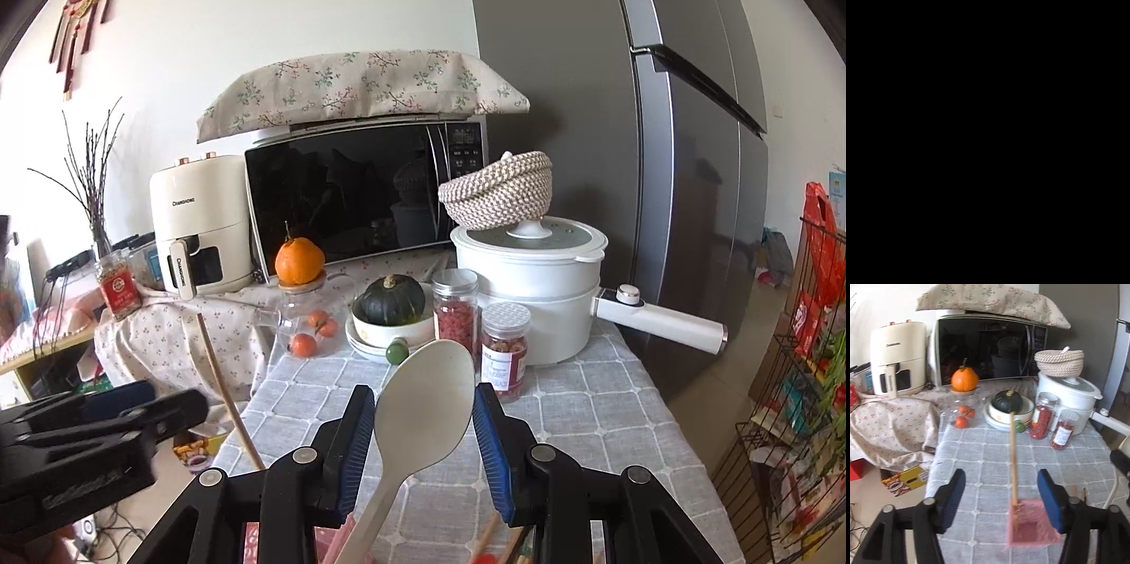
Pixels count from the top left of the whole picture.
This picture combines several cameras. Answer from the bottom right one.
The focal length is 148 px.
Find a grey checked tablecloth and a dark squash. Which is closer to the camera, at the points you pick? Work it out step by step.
Grey checked tablecloth: pixel (983, 457), depth: about 39.5 cm
Dark squash: pixel (1008, 401), depth: about 45.6 cm
Compare the depths: 39.5 < 45.6
Closer: grey checked tablecloth
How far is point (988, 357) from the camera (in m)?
0.486
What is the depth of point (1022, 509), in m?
0.223
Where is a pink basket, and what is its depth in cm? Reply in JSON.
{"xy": [1031, 533], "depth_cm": 24.1}
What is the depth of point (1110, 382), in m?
0.479
